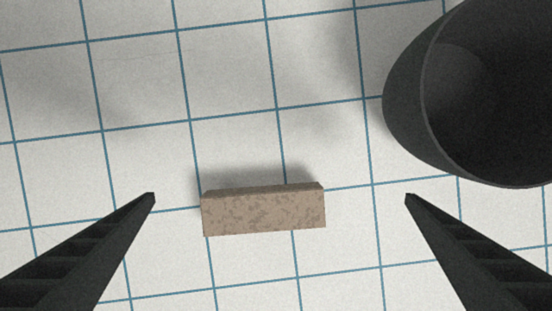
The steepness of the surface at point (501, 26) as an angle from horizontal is 83°.
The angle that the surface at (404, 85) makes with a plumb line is 1°.
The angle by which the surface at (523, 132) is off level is 82°.
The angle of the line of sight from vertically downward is 5°.
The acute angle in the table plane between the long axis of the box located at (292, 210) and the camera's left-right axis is 4°.
